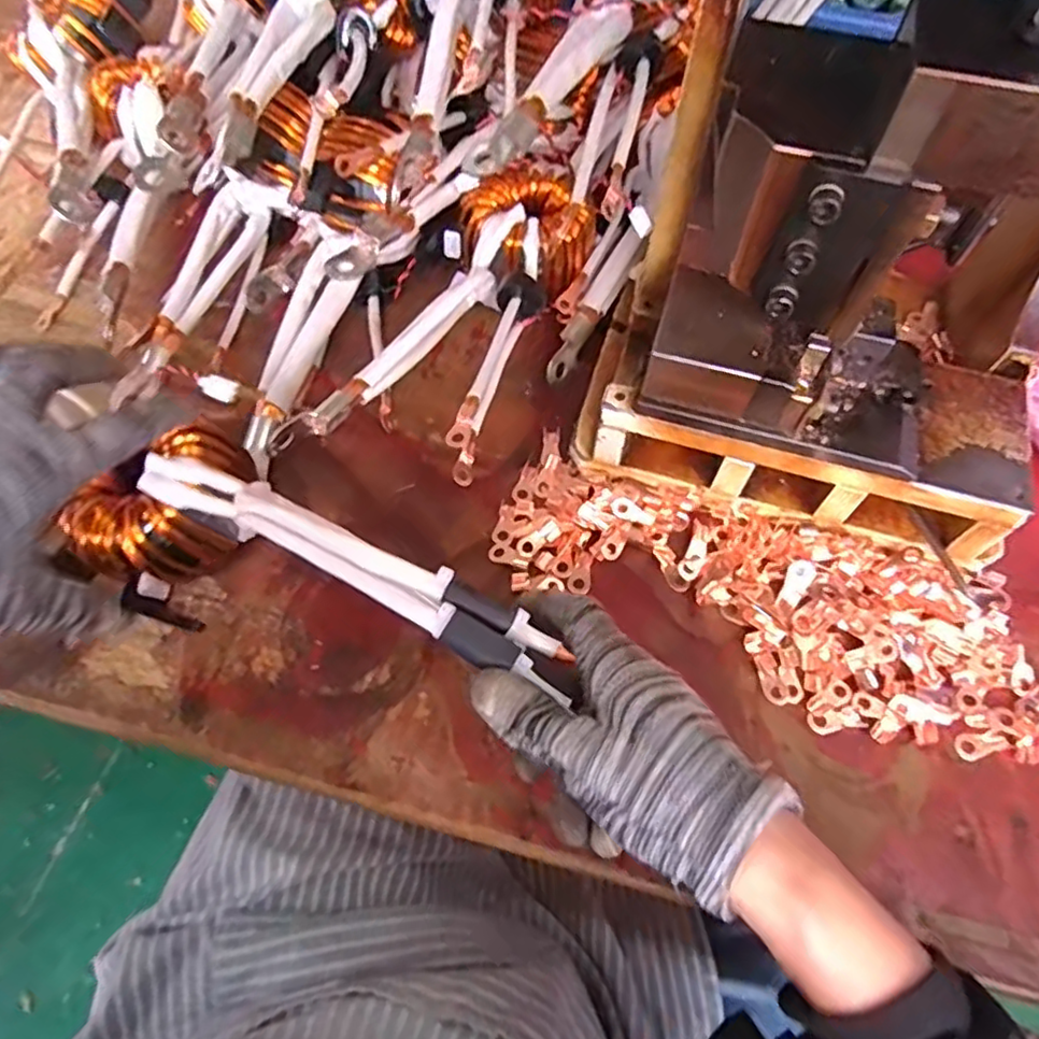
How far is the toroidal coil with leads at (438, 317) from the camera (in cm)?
38.9
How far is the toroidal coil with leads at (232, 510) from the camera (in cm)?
30.0
